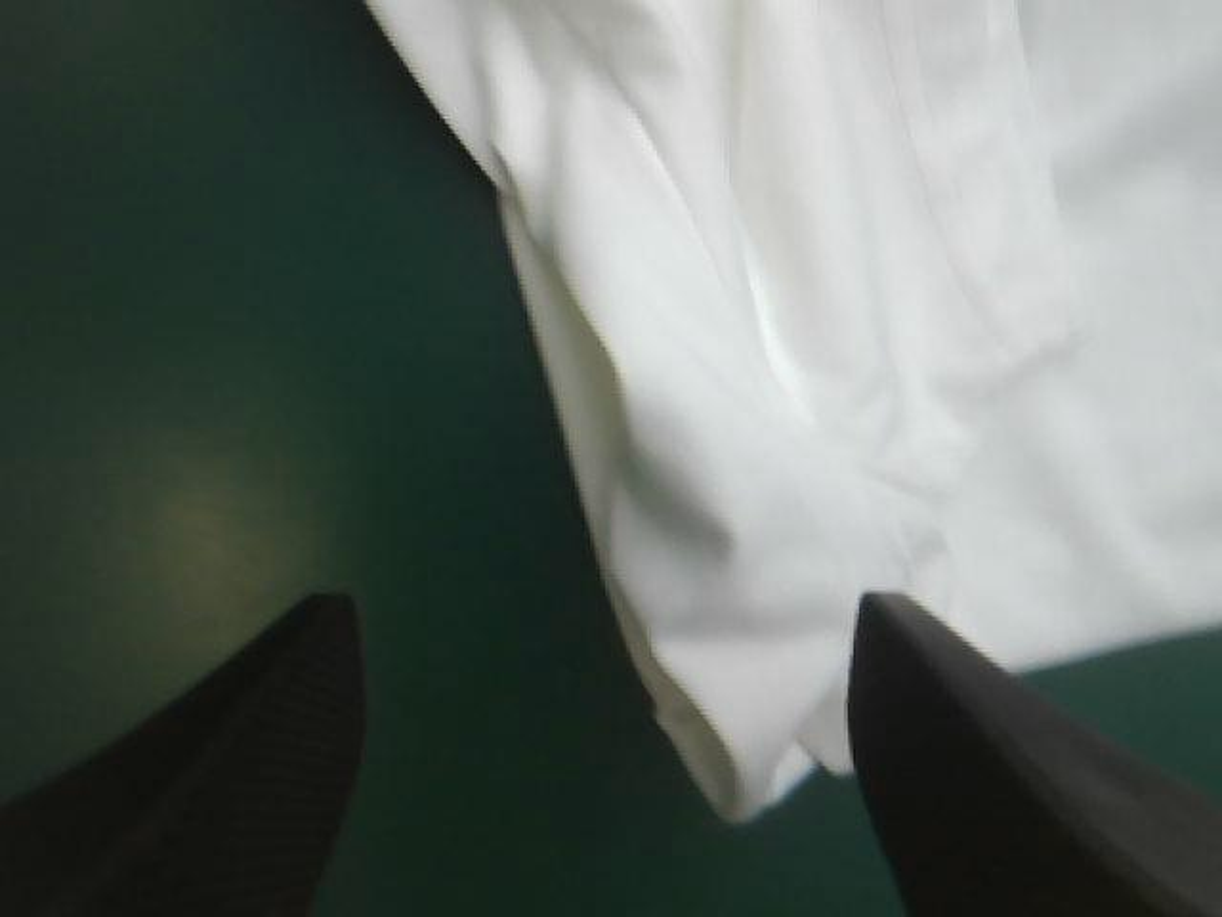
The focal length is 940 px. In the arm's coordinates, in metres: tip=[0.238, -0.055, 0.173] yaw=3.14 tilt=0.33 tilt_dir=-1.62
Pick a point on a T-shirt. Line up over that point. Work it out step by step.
T-shirt: at (867, 266)
Where the gripper would land: (604, 542)
Gap right in the image: about 0.058 m
Gap up in the image: about 0.058 m
Image right, in the arm's axes = (cos(yaw), sin(yaw)) = (cos(3.14), sin(3.14)) = (-1.000, 0.002)
Image up, in the arm's axes = (-sin(yaw), cos(yaw)) = (-0.002, -1.000)
Move = gap right * image right + gap up * image up = 0.058 * (-1.000, 0.002) + 0.058 * (-0.002, -1.000) = (-0.058, -0.058) m
Target = tip + move = (0.238, -0.055) + (-0.058, -0.058) = (0.180, -0.113) m
Length of the move = sqrt((-0.058)^2 + (-0.058)^2) = 0.082 m
Lined up already (within 0.02 m)? 0.082 >= 0.02, so no
